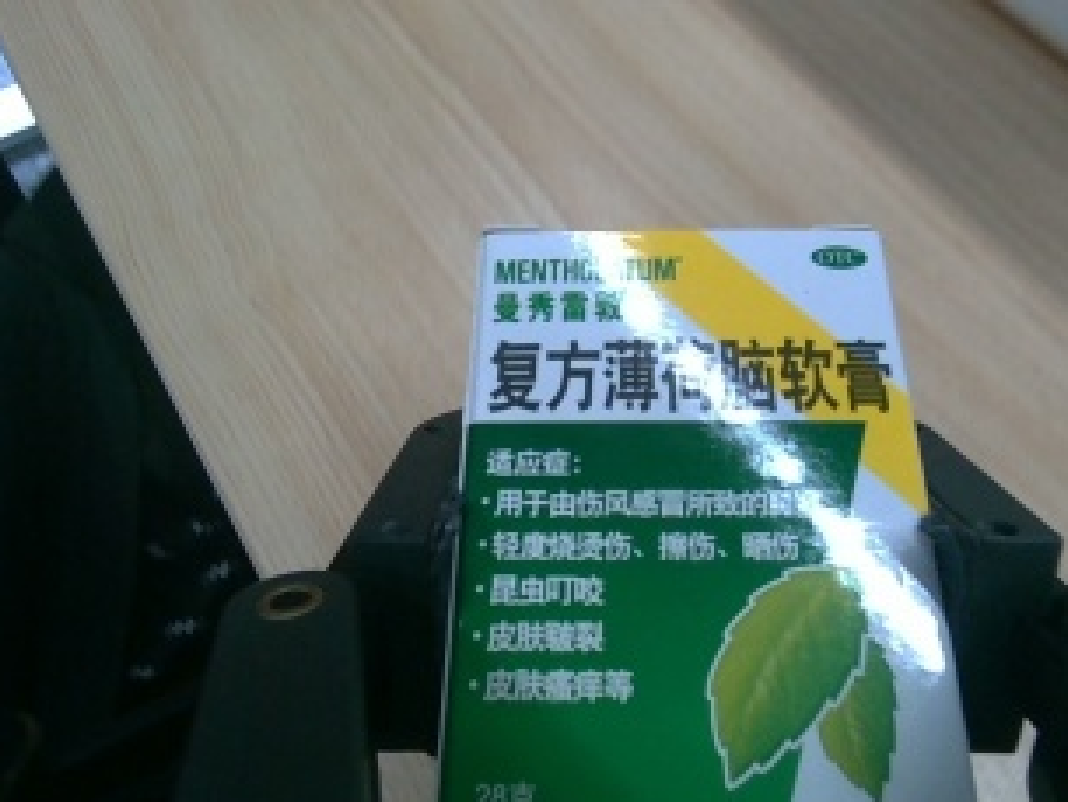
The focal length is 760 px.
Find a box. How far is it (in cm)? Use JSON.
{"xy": [698, 681], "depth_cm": 6.3}
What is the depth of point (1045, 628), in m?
0.068
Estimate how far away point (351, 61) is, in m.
0.194
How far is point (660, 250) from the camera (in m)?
0.082
